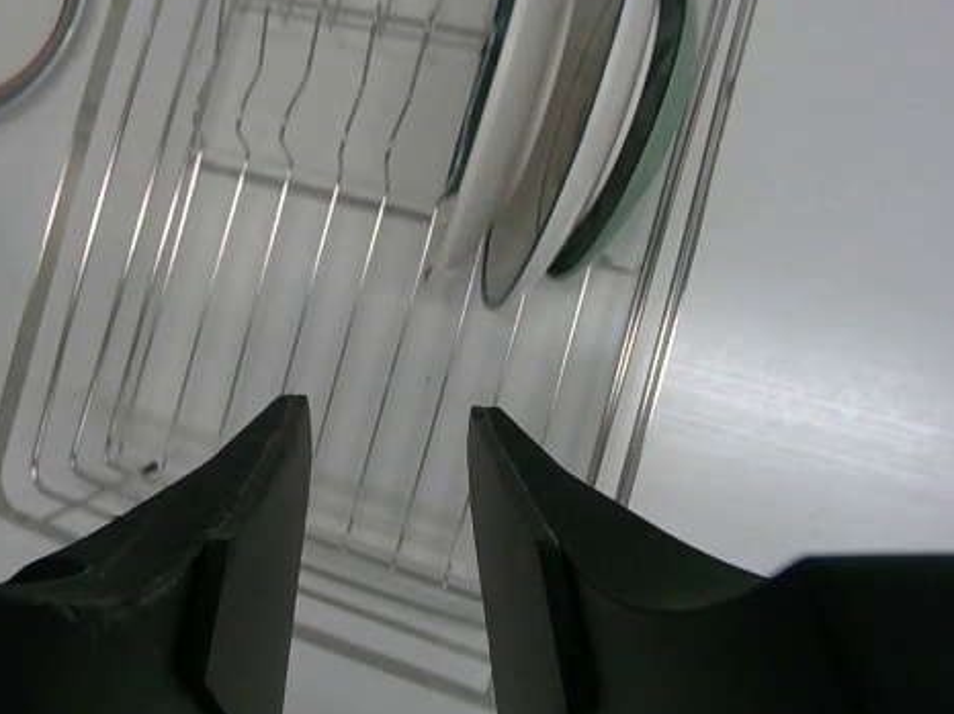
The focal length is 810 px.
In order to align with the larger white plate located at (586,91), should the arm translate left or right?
Right for the larger white plate located at (586,91).

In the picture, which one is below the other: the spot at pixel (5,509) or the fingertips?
In the picture, the spot at pixel (5,509) is below the fingertips.

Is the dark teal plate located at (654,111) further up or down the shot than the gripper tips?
The dark teal plate located at (654,111) is further up in the shot.

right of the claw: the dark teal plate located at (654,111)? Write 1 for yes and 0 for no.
1

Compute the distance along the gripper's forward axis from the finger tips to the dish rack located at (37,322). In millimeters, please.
It's 259 mm.

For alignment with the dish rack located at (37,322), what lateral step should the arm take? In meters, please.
0.232 m to the left.

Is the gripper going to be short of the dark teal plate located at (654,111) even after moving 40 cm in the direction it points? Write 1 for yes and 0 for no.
0

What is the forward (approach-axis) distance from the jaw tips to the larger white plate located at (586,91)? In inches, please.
Estimated 6.1 in.

